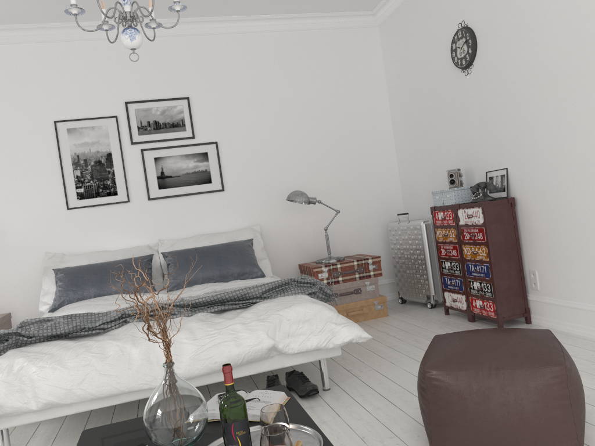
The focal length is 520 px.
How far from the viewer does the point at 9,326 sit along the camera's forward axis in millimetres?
4263

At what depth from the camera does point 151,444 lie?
1773 mm

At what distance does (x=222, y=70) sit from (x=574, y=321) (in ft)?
12.3

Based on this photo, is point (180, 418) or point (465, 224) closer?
point (180, 418)

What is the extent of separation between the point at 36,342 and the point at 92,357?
52 cm

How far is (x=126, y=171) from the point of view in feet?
15.8

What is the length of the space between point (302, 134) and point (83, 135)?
2.08 m

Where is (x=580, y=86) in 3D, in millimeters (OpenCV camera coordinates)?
(1689, -817, 3078)

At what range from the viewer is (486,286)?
12.4 ft

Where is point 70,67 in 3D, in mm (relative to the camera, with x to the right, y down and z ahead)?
(-2076, -1418, 4702)

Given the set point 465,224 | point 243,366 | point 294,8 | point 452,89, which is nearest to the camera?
point 243,366

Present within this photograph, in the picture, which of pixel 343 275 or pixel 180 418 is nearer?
pixel 180 418

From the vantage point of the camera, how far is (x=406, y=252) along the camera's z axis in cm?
494

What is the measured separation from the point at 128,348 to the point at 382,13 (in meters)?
4.24

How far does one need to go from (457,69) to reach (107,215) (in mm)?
3330

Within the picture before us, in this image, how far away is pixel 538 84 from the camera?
3393 mm

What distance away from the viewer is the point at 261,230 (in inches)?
202

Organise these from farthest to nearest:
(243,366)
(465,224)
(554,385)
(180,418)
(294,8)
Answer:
(294,8) > (465,224) > (243,366) > (554,385) > (180,418)

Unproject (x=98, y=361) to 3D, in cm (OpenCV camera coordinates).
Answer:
(-99, 69, 255)

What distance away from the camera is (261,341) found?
2.70m

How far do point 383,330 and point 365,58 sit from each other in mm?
2905

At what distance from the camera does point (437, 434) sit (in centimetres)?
199
